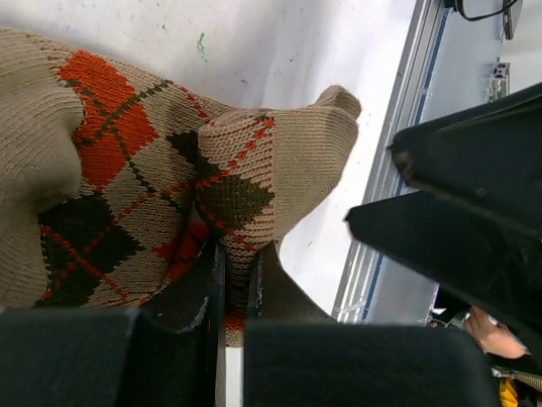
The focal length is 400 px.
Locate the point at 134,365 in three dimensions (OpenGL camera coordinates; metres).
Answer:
(-0.012, -0.014, -0.035)

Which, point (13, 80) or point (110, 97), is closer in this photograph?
point (13, 80)

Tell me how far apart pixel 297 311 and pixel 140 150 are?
0.219 ft

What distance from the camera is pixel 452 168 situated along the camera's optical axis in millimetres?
103

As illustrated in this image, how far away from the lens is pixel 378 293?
1.386 feet

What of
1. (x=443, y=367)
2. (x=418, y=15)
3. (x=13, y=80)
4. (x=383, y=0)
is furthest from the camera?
(x=418, y=15)

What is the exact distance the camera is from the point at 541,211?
9.8cm

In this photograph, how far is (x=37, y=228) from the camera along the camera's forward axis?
9.3 centimetres

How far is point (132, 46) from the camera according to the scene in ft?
0.396

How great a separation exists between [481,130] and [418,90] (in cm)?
29.5

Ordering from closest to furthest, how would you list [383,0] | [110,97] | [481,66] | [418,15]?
[110,97]
[383,0]
[418,15]
[481,66]

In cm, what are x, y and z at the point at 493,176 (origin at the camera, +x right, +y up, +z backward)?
(5.7, 0.7, -10.2)

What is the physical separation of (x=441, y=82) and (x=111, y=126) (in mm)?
436

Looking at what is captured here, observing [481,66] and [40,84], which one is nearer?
[40,84]

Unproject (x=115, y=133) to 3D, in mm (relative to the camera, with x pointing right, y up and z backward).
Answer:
(-42, 19, -105)

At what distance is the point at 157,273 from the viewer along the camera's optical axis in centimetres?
13.3

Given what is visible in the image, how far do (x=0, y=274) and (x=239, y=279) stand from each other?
0.052 meters

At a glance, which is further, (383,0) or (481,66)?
(481,66)

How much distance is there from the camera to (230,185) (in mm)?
117

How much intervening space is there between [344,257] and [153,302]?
256 mm

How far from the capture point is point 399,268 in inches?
18.83

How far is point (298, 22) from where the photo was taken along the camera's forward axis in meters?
0.192

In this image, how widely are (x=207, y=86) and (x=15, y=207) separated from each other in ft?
0.293
